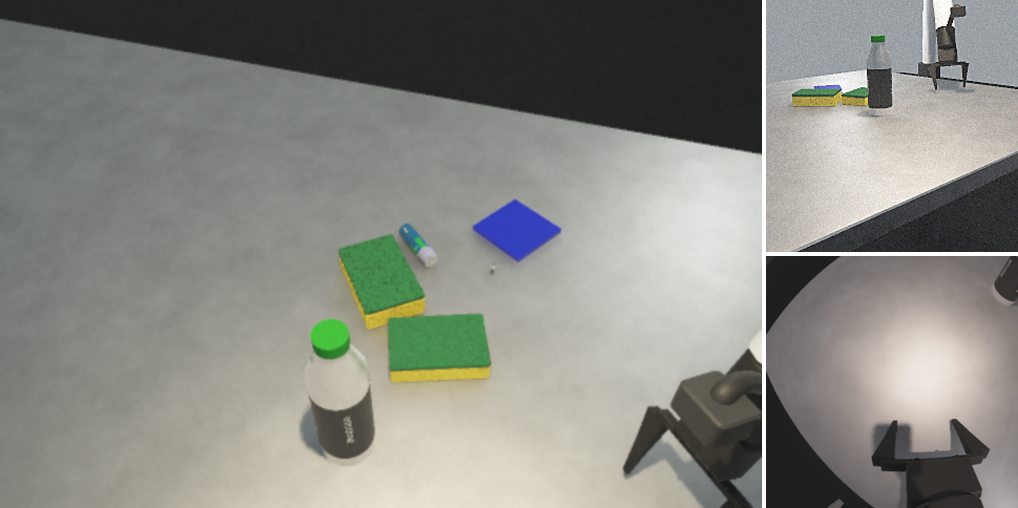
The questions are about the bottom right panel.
The bottle seen at (1017,277) appears at a camera distance of 4.7 in.
The range from the camera to the spot at (978,393) is 7.1 in.
From the viewpoint of this photo, the spot at (778,277) is 58.7 in away.
The spot at (993,340) lies at roughly 7.3 in from the camera.
Along the camera's viewing axis, the spot at (793,291) is 52.4 in out.
The spot at (792,443) has a depth from the camera of 43.1 in.
